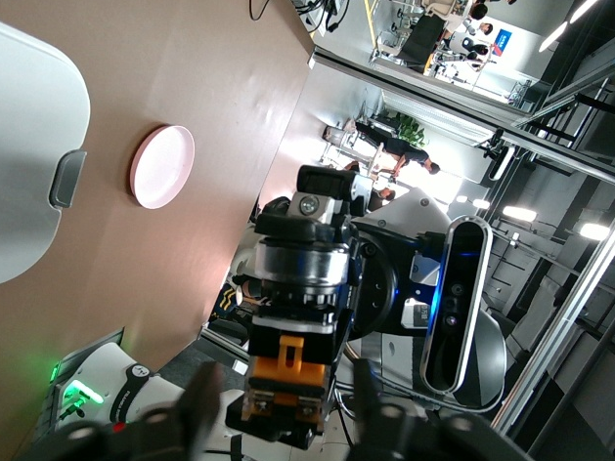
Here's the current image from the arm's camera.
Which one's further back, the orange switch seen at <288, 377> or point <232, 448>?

Point <232, 448>.

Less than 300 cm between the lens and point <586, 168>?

Yes.

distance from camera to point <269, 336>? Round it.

16 cm.

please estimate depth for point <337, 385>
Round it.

26 cm.

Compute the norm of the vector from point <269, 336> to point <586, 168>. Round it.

146 cm.

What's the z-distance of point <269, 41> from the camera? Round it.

106 cm.

